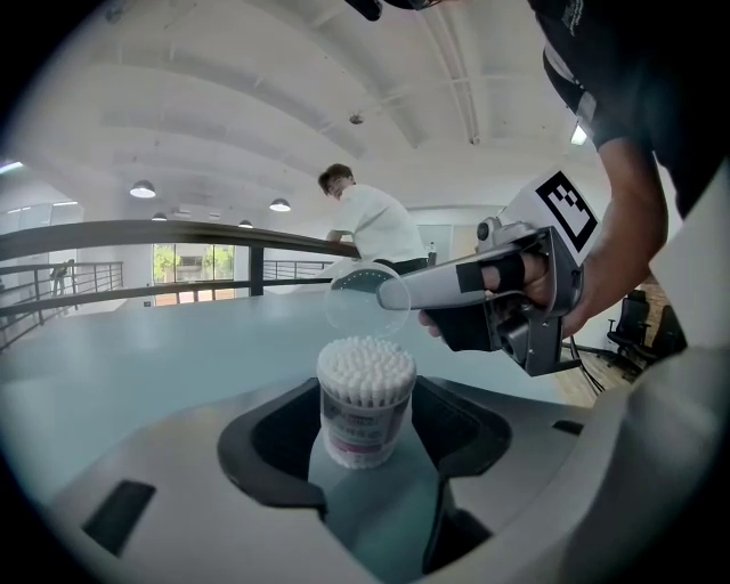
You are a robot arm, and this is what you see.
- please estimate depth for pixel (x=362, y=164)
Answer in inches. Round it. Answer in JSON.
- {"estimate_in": 137}
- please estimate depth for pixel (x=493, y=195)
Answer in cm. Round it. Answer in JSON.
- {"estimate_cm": 229}
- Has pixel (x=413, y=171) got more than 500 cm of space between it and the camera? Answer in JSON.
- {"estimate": false}
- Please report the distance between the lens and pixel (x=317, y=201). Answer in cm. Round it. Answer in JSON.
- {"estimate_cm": 430}
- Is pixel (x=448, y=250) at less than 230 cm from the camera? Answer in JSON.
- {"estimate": false}
